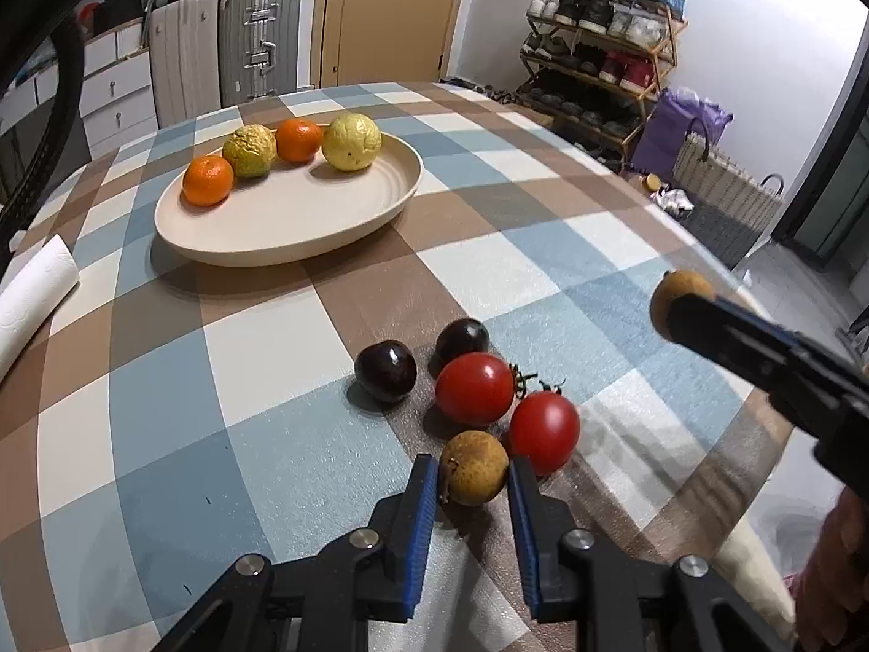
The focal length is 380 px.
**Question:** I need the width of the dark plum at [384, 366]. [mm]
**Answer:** 29 mm

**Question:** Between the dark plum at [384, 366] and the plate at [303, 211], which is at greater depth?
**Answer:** the plate

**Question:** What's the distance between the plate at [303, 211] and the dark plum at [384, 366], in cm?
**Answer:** 18.0 cm

